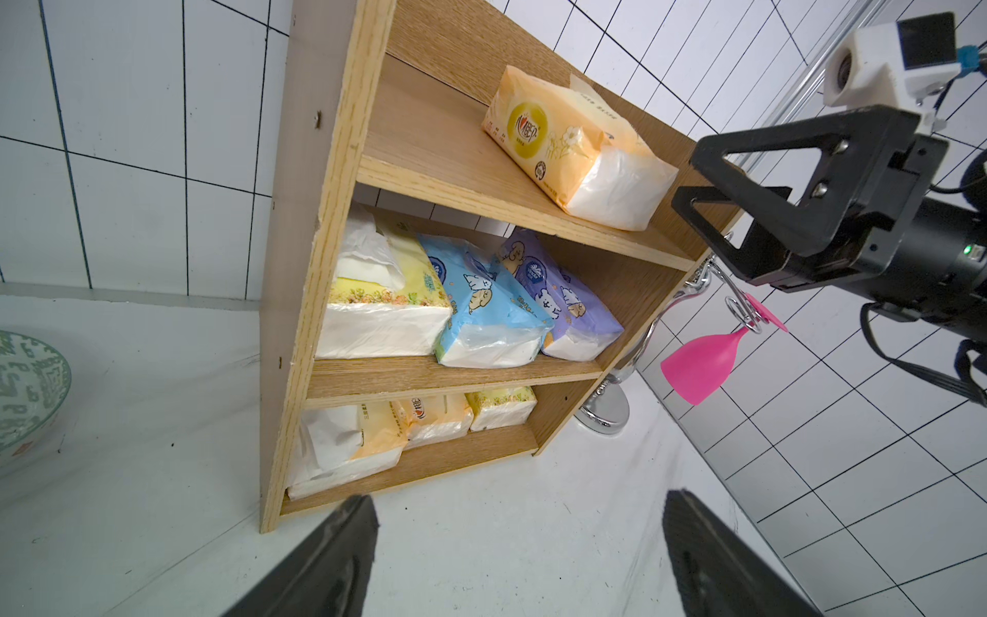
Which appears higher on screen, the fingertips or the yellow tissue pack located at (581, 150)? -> the yellow tissue pack located at (581, 150)
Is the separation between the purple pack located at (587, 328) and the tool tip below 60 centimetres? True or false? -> true
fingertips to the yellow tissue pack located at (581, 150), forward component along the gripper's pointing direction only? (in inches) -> 6.6 inches
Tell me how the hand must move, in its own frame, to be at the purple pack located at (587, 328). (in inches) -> 3.0 inches to the right; 3.2 inches down; 9.3 inches forward
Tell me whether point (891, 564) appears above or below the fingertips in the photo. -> below
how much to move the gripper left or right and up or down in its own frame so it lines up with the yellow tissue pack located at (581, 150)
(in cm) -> 4.3 centimetres to the right; 7.4 centimetres up
